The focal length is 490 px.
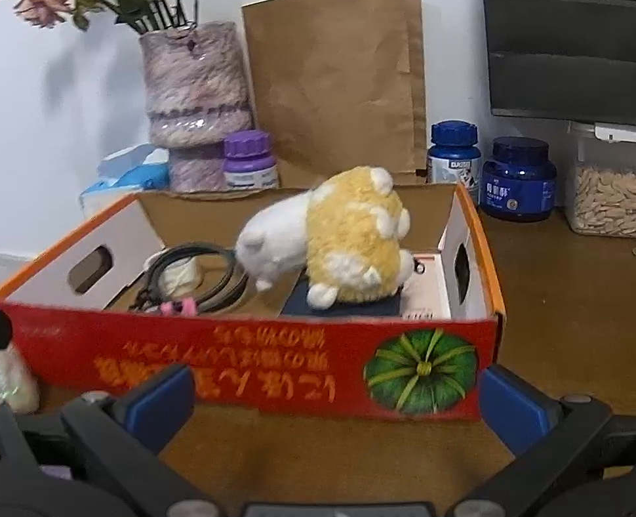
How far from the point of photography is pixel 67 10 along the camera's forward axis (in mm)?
474

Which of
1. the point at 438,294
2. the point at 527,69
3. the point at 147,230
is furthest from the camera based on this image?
the point at 147,230

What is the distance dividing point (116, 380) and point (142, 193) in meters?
0.250

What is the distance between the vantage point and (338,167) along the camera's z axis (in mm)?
559

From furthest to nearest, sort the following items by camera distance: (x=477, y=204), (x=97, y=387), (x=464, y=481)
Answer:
1. (x=477, y=204)
2. (x=97, y=387)
3. (x=464, y=481)

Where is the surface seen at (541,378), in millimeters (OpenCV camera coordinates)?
(142, 77, 282)

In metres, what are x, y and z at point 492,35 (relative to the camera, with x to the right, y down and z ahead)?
(0.167, -0.217, 0.415)

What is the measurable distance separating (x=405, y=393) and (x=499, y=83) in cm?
32.7

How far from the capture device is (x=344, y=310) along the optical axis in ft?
0.924

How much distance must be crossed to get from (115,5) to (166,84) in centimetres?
13.8

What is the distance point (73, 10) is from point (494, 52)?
0.487 m

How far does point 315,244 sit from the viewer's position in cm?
27.7

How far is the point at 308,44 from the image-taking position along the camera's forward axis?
20.49 inches

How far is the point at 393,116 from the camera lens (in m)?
0.521

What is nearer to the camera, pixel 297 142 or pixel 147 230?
pixel 147 230

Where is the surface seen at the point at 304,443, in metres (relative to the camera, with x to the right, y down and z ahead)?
(-0.008, 0.102, 0.255)

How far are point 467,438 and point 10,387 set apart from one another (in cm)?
28.0

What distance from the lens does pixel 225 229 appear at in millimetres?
488

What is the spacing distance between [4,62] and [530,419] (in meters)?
1.042

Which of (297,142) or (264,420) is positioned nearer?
(264,420)

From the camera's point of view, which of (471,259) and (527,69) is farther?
(527,69)

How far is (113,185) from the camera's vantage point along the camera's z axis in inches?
23.33

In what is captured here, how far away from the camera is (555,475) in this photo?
2.45 inches
